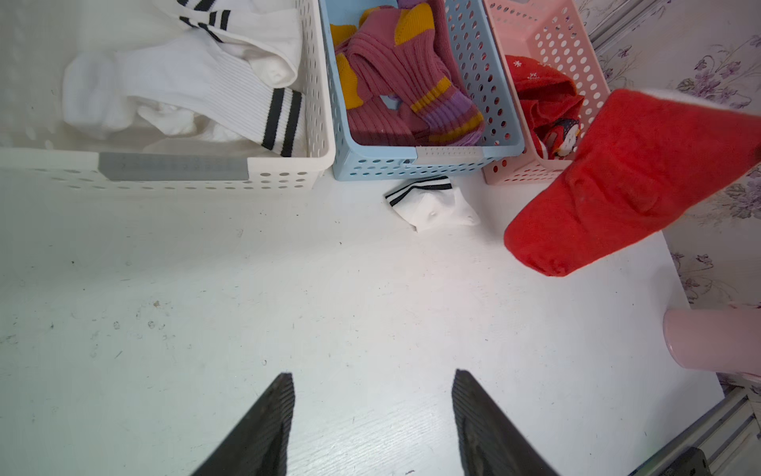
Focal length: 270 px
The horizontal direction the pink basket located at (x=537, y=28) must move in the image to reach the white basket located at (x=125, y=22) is left.
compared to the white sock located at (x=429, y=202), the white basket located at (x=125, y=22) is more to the left in this shot.
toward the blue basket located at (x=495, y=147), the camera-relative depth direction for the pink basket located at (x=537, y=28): closer
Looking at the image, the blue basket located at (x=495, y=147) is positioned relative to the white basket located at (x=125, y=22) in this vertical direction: down.
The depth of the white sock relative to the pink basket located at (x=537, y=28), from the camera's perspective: closer.
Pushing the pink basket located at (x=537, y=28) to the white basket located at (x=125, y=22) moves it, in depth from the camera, closer
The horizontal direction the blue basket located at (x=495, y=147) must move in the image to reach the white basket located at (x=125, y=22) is left.
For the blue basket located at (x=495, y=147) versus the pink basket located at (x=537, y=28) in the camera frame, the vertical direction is down.
